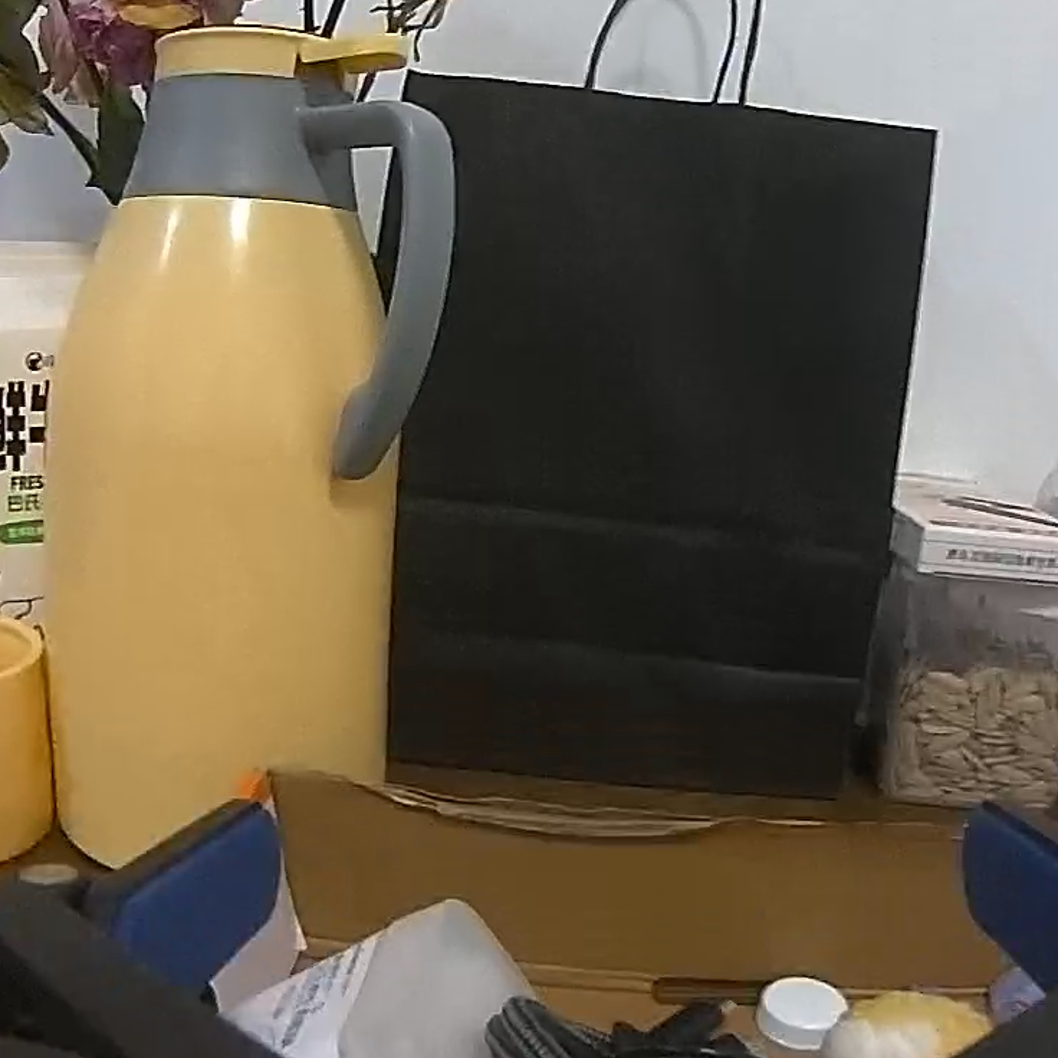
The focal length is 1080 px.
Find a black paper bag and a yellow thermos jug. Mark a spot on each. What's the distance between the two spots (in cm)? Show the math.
Black paper bag: at (649, 449), depth ≈ 49.0 cm
Yellow thermos jug: at (235, 384), depth ≈ 33.4 cm
Offset across the image ≈ 13.9 cm
Depth offset = 49.0 − 33.4 = 15.6 cm
Straight-line distance = √(offset across the image² + depth offset²) = √(13.9² + 15.6²) = 20.9 cm
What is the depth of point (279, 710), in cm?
36.3
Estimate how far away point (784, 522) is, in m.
0.493
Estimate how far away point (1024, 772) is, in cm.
50.7
